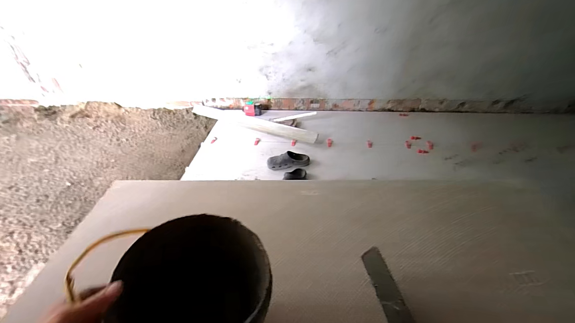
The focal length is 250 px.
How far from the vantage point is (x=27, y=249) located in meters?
1.211

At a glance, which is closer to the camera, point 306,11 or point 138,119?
point 306,11

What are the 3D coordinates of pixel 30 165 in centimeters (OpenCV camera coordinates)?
(-167.7, 2.7, 165.5)

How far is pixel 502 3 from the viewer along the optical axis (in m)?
1.403

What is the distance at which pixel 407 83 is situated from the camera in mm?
1853

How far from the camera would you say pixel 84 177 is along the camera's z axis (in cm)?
156.3

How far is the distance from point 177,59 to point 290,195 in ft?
5.670

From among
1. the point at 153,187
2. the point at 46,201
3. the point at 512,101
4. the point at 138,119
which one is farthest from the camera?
the point at 138,119

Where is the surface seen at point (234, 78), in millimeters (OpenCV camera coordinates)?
(-423, -666, 2028)

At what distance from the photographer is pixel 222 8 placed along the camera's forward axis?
1.711 m

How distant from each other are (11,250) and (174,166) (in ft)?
2.716

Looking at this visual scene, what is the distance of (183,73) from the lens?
209.5 cm

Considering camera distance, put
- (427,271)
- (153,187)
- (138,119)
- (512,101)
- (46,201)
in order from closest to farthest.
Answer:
1. (427,271)
2. (153,187)
3. (46,201)
4. (512,101)
5. (138,119)

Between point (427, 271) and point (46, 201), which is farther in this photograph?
point (46, 201)

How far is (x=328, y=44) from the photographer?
1.771m

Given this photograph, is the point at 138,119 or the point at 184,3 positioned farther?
the point at 138,119

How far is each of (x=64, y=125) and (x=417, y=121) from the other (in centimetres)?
272.5

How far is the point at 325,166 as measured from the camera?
1513 millimetres

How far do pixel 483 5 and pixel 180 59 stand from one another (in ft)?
6.775

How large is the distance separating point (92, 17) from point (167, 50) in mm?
585

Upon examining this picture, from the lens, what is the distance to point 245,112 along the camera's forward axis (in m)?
2.069

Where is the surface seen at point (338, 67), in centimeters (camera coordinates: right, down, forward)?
(37.2, -68.8, 185.4)

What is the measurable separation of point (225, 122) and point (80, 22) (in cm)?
136.4
